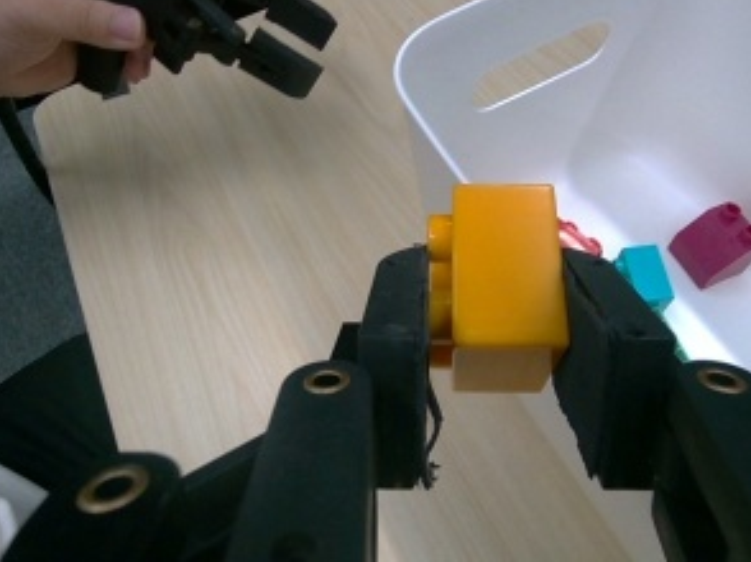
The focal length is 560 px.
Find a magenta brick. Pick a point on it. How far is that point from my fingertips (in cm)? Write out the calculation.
Where the fingertips would meet: at (484, 287), depth ~ 11.2 cm
Magenta brick: at (719, 243), depth ~ 29.6 cm
Forward = object depth - fingertip depth = 29.6 - 11.2 = 18.4 cm
Right of the fingertips ~ 14.0 cm
Down from the fingertips ~ -1.2 cm
Distance = sqrt(forward**2 + right**2 + down**2) = sqrt(18.4**2 + 14.0**2 + (-1.2)**2) = 23.2 cm
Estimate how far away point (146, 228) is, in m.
0.367
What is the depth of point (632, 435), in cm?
7.7
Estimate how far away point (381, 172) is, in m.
0.379
